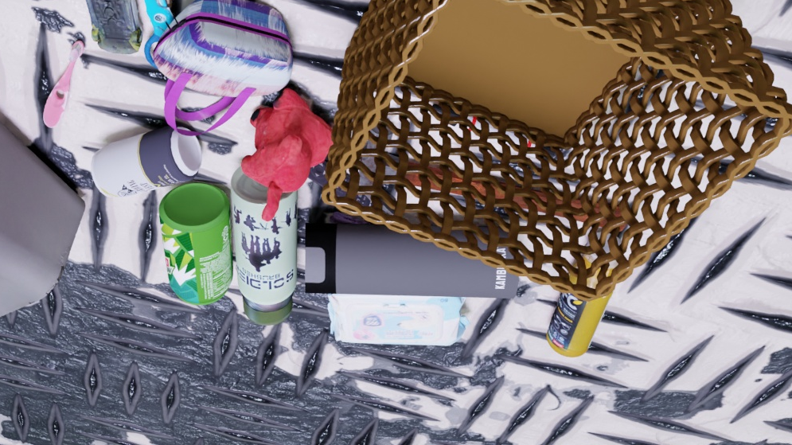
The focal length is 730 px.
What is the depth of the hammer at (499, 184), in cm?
80.6
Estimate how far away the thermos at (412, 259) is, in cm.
84.6
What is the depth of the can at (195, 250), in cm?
89.2
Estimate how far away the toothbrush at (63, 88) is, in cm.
80.0
